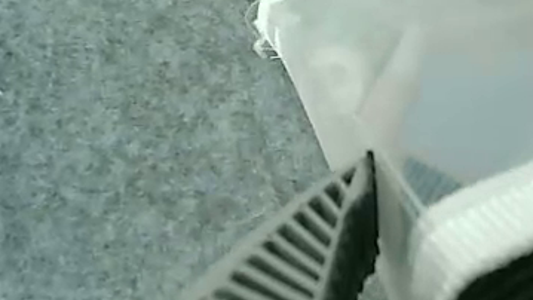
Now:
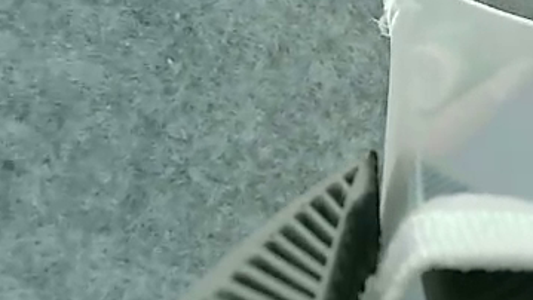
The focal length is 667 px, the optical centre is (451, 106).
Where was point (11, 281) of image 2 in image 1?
out of view
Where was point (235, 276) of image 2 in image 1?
on the gripper
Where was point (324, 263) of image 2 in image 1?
on the gripper
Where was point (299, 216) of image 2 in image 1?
on the gripper
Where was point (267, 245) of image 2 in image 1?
on the gripper
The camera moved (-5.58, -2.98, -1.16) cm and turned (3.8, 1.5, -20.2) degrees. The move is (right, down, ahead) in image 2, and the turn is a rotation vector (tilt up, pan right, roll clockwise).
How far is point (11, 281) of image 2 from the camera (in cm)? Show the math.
In image 1: out of view, so can't triangulate
Depth by eye ≈ 23.0 cm
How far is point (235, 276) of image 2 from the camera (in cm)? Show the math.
In image 1: it moves with the camera, so can't triangulate
Depth by eye ≈ 9.7 cm
